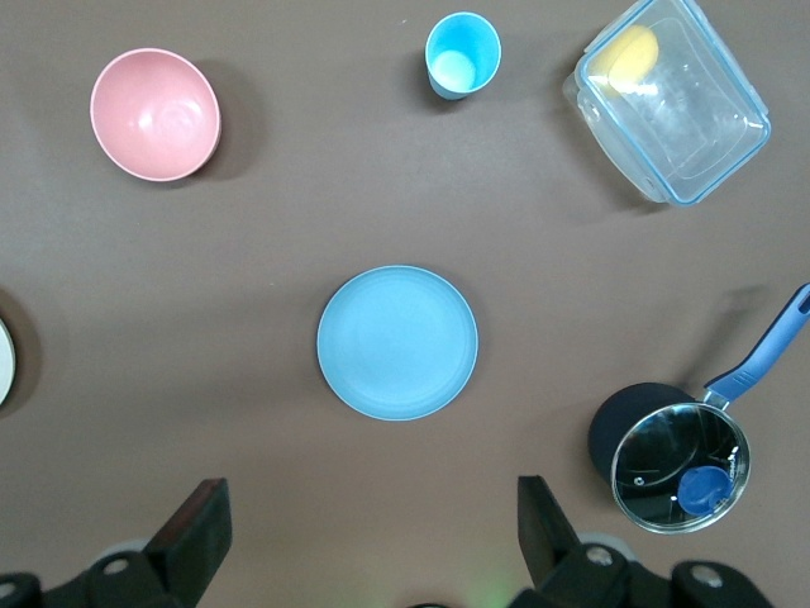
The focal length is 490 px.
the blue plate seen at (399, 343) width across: 20.4 centimeters
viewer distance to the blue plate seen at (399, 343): 62.6 centimeters
